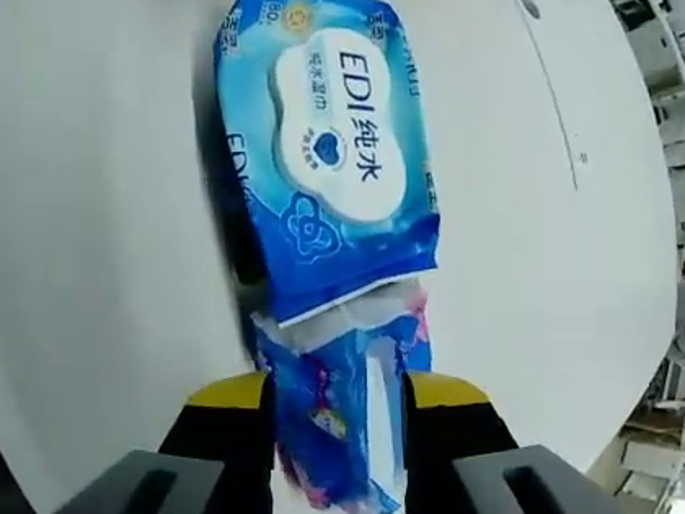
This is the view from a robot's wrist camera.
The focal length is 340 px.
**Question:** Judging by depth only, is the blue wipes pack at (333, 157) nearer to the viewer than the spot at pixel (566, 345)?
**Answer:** yes

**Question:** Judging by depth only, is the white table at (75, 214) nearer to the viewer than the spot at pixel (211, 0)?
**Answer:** yes

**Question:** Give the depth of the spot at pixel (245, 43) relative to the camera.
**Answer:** 147 mm

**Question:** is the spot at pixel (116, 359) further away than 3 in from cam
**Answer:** yes

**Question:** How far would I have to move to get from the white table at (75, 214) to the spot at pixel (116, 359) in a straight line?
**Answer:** 83 mm

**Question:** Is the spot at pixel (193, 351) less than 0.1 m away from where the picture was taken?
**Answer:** no

